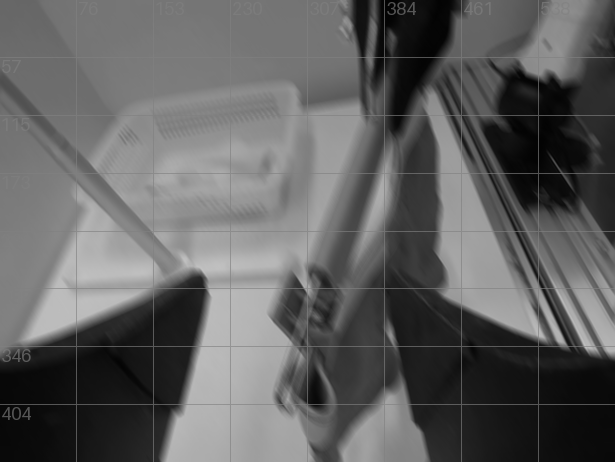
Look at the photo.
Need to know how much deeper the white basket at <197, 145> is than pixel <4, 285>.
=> 217 millimetres.
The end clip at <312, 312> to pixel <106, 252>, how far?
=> 591 millimetres.
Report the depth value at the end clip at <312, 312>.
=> 156 millimetres.
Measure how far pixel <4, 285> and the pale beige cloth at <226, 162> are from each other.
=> 374 millimetres.
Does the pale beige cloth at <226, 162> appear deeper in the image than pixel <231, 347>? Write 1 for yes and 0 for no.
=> 1
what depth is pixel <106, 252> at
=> 634 millimetres.
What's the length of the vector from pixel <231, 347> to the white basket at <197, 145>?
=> 451 millimetres.
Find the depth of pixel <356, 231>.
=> 175 millimetres.
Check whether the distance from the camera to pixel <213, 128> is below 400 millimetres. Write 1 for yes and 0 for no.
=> 0
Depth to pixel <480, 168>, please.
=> 595 millimetres.
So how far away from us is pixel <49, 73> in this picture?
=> 677 millimetres.
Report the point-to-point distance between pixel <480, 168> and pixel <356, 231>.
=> 500 millimetres.
